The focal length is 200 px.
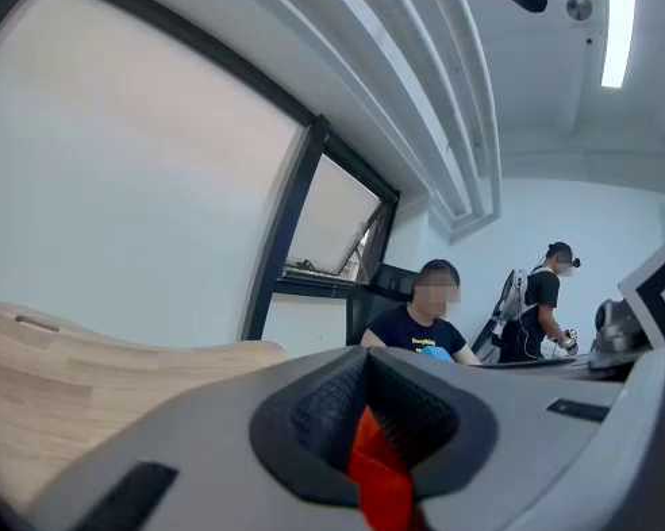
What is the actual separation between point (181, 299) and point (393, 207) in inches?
59.61

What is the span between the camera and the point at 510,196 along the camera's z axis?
1738 mm

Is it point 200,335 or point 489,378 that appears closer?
point 489,378

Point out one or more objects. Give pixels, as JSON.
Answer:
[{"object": "red container", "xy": [384, 495]}]

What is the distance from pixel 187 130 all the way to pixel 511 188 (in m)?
2.922

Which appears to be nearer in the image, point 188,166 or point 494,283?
point 188,166

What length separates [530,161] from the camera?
5.224 feet

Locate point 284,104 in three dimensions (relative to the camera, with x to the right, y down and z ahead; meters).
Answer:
(-0.256, -0.764, 0.808)

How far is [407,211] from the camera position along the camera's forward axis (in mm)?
1506

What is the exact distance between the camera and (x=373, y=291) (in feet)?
3.082

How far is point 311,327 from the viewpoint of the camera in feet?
4.042

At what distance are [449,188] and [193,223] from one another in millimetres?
1893

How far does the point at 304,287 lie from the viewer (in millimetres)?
1109

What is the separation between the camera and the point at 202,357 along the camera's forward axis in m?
0.472

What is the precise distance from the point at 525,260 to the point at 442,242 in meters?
0.939

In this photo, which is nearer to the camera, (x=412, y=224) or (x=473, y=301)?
(x=412, y=224)

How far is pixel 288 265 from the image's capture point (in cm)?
128.5

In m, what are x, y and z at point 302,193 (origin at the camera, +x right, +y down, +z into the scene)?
(-0.155, -0.349, 0.964)
